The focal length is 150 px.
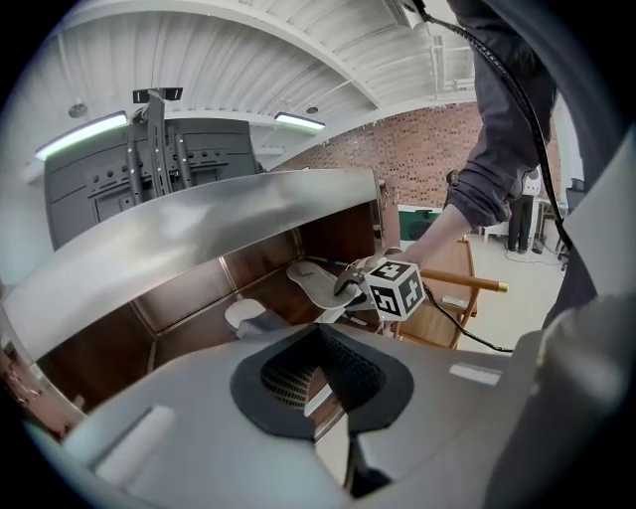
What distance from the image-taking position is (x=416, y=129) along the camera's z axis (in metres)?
2.14

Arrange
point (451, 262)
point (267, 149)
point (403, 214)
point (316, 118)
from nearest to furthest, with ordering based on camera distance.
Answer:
1. point (451, 262)
2. point (403, 214)
3. point (316, 118)
4. point (267, 149)

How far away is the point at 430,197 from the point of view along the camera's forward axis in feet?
8.40

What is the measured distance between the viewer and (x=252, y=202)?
0.16 m

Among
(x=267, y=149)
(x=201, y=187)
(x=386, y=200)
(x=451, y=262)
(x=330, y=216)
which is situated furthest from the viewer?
(x=267, y=149)

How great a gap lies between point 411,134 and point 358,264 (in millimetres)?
3556

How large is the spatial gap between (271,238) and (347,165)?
3631 millimetres

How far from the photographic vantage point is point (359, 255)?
517 mm

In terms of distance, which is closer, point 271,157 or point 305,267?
point 305,267

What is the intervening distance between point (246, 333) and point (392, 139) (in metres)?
3.82

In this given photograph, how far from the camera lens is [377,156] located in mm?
2892

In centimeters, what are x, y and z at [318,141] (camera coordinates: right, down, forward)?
(0.5, -305.2, 356.1)

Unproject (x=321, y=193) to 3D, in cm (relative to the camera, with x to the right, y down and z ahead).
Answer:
(0.5, -9.6, 23.2)

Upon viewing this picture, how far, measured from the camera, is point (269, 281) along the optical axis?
0.58 metres

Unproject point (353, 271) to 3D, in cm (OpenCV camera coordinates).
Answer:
(7.3, 4.0, 30.9)

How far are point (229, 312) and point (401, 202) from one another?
141.86 inches

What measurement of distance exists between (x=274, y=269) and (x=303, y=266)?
0.499ft

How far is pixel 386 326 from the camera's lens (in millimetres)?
549

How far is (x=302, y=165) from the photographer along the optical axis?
167.48 inches

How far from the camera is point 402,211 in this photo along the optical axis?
7.511 ft

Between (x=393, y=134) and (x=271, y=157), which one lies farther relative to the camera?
(x=271, y=157)

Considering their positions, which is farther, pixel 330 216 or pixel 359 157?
pixel 359 157

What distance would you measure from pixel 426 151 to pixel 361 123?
5.166 ft
